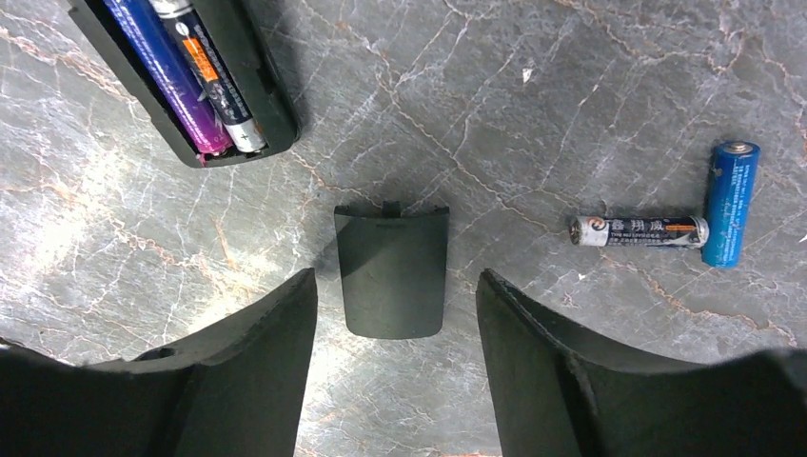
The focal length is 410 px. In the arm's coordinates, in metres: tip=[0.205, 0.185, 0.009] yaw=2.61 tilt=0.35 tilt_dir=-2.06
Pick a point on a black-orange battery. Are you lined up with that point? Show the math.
Black-orange battery: at (657, 232)
Going straight down, the gripper lands at: (397, 276)
Gap right in the image ≈ 0.084 m
Gap up in the image ≈ 0.023 m
Image right, in the arm's axes = (cos(yaw), sin(yaw)) = (cos(2.61), sin(2.61)) = (-0.862, 0.507)
Image up, in the arm's axes = (-sin(yaw), cos(yaw)) = (-0.507, -0.862)
Move = gap right × image right + gap up × image up = 0.084 × (-0.862, 0.507) + 0.023 × (-0.507, -0.862) = (-0.084, 0.023) m
New position = tip + move = (0.205, 0.185) + (-0.084, 0.023) = (0.121, 0.208) m
Distance to move = √((-0.084)² + 0.023²) = 0.087 m
Lined up (within 0.02 m)? 0.087 ≥ 0.02, so no
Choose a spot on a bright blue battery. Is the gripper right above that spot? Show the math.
Bright blue battery: at (732, 168)
Going straight down, the gripper lands at: (397, 276)
Gap right in the image ≈ 0.099 m
Gap up in the image ≈ 0.045 m
Image right, in the arm's axes = (cos(yaw), sin(yaw)) = (cos(2.61), sin(2.61)) = (-0.862, 0.507)
Image up, in the arm's axes = (-sin(yaw), cos(yaw)) = (-0.507, -0.862)
Move = gap right × image right + gap up × image up = 0.099 × (-0.862, 0.507) + 0.045 × (-0.507, -0.862) = (-0.108, 0.011) m
New position = tip + move = (0.205, 0.185) + (-0.108, 0.011) = (0.097, 0.196) m
Distance to move = √((-0.108)² + 0.011²) = 0.109 m
Lined up (within 0.02 m)? 0.109 ≥ 0.02, so no
